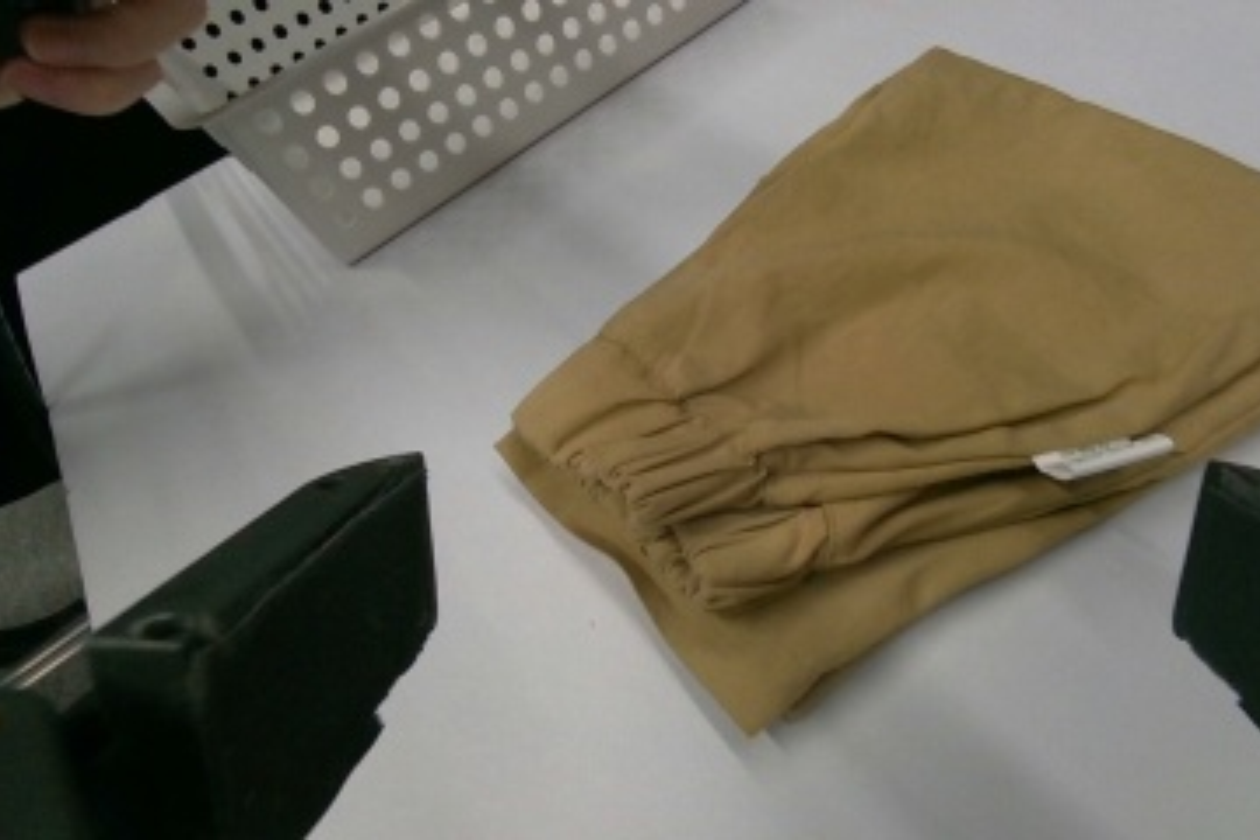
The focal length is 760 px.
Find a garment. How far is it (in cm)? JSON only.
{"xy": [964, 351], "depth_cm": 20.9}
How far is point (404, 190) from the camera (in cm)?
34.3
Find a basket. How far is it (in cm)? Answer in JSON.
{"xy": [421, 106], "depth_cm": 32.7}
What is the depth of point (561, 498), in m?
0.230
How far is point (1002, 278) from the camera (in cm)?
22.2
